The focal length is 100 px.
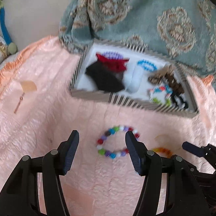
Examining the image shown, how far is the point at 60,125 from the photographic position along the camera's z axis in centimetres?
16.6

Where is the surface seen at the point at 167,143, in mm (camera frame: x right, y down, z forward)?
(124, 74, 179)

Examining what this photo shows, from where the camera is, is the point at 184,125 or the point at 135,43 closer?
the point at 184,125

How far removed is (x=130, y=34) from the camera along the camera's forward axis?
309mm

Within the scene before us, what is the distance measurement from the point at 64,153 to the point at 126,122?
140 millimetres

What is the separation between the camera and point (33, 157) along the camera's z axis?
0.11 meters

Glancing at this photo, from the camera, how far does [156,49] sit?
0.32 meters

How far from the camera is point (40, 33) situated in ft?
1.06

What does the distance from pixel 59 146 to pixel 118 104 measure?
0.15 m

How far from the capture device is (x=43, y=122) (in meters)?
0.14

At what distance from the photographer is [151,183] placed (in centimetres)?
4.5

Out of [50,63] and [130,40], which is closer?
[50,63]

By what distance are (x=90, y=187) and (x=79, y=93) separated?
0.550ft

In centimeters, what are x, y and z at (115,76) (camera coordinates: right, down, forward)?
(1.6, -6.5, 20.5)

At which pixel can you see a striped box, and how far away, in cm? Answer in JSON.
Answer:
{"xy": [129, 101], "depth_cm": 19.3}

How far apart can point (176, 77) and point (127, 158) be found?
32.4cm

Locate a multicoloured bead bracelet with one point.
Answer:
(117, 141)

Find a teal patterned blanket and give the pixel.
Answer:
(153, 25)

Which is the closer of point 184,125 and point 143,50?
point 184,125

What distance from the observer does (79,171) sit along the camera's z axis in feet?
0.44
